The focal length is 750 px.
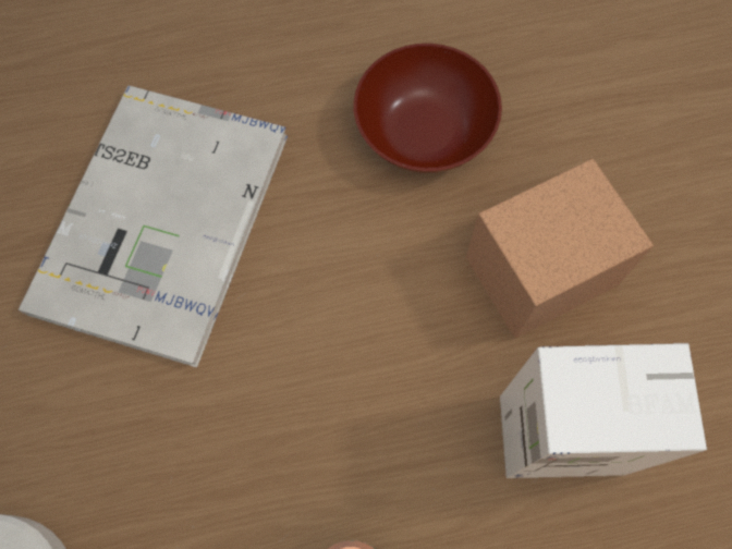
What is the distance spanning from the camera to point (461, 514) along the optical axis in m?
0.612

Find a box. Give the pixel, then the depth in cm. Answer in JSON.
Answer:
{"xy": [600, 411], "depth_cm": 47.0}

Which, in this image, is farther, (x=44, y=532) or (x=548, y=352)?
(x=44, y=532)

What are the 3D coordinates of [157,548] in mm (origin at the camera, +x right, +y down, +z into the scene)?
(-168, 221, 608)

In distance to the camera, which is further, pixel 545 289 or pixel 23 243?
pixel 23 243

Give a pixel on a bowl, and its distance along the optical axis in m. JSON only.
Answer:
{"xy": [427, 107], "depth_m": 0.740}

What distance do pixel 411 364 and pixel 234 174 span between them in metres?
0.241

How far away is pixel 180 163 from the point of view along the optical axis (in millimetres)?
709

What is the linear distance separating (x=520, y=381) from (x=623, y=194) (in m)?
0.256

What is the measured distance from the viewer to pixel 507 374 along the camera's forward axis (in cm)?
65.1

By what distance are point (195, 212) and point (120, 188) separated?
0.076 meters

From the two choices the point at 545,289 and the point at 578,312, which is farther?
the point at 578,312

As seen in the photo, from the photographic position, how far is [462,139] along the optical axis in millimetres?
724

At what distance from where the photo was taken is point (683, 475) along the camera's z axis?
0.619m

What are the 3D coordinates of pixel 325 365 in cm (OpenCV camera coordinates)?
(-3.6, 7.9, 65.7)

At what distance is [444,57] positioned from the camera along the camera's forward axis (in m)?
0.722

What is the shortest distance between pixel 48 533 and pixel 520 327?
1.365 ft

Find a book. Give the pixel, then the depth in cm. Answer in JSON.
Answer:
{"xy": [157, 226], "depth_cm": 68.7}

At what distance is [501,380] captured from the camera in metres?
0.649

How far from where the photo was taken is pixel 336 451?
0.631 metres
